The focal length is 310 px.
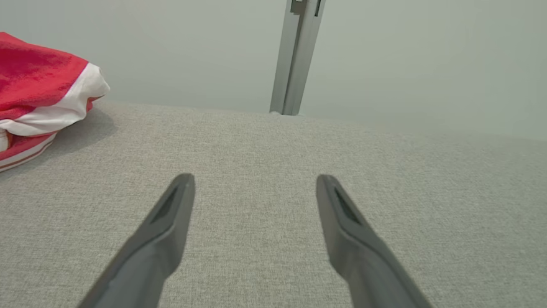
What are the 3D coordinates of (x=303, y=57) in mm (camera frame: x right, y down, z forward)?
(65, -214, 698)

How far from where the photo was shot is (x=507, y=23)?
727 mm

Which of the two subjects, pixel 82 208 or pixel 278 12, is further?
pixel 278 12

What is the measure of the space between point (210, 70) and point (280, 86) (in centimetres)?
16.4

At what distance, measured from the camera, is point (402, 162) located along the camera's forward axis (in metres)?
0.361

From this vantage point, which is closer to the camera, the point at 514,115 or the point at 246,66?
the point at 246,66

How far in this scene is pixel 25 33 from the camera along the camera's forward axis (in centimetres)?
56.5

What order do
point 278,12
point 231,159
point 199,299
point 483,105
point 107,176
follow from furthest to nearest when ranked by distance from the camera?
1. point 483,105
2. point 278,12
3. point 231,159
4. point 107,176
5. point 199,299

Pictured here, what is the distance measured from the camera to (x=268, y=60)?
0.685m

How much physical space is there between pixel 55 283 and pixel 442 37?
825 mm

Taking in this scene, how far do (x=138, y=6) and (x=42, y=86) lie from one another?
41.1cm

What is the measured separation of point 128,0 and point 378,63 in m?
0.549

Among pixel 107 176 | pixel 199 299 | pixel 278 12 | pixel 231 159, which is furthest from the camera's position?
pixel 278 12

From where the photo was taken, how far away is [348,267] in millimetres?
80

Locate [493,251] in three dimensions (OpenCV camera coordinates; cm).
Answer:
(18.2, 8.1, 26.0)

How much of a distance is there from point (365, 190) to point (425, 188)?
0.224 feet

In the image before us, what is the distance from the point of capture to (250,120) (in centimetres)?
41.7

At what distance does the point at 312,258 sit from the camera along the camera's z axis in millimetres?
221

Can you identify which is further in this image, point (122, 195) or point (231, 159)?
point (231, 159)

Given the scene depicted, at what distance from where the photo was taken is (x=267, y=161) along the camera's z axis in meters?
0.318

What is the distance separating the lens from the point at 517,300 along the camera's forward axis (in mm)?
224

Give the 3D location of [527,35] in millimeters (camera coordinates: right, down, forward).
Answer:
(592, -277, 750)

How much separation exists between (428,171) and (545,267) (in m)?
0.132
